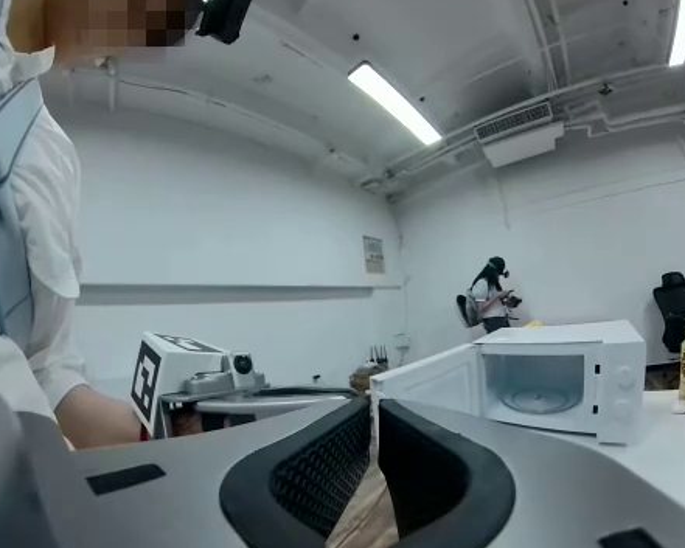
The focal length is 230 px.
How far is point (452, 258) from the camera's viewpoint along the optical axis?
3.14m

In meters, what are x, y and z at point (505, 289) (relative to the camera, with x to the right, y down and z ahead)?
(2.099, 0.193, 2.591)

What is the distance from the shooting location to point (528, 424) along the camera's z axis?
1.440 ft

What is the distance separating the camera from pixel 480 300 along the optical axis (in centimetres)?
220.8

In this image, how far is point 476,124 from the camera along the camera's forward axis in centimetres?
200.9

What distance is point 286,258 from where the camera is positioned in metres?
2.51

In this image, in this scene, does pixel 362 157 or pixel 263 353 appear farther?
pixel 362 157

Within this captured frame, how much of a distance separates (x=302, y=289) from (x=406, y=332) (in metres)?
1.96

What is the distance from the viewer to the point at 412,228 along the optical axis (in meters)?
3.66

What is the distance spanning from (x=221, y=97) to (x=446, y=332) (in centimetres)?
383.7

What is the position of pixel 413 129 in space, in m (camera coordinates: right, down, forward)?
(0.652, -1.402, 1.990)

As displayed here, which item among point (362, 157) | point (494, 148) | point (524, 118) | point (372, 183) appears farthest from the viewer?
point (372, 183)

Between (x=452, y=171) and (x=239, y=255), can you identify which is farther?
(x=452, y=171)

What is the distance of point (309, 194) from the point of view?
281.3 centimetres

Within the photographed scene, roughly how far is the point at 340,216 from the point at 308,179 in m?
0.64

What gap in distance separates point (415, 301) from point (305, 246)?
76.98 inches

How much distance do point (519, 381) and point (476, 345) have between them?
32.7cm

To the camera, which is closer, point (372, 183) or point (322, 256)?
point (322, 256)

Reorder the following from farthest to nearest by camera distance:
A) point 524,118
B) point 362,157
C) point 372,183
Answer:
point 372,183
point 362,157
point 524,118

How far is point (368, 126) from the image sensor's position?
249.9cm

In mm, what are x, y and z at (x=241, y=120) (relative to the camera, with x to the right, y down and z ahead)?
(-1058, -1552, 2105)

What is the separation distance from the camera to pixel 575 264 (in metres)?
1.96

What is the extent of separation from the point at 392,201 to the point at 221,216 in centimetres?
273.4
